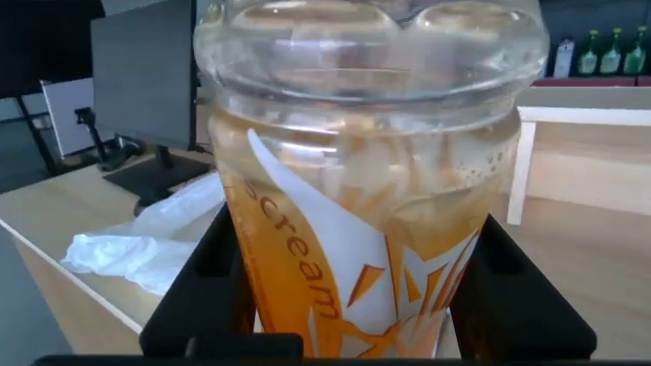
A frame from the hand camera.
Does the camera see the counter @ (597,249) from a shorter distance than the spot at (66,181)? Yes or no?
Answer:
yes
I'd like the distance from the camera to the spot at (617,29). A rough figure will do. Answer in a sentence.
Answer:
The spot at (617,29) sits 1.58 metres from the camera.
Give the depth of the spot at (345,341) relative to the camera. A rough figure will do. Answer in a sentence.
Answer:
The depth at the spot at (345,341) is 0.08 metres.
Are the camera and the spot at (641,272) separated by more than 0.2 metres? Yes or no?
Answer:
yes
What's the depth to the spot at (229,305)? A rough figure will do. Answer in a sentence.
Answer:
The photo places the spot at (229,305) at a depth of 0.07 metres.
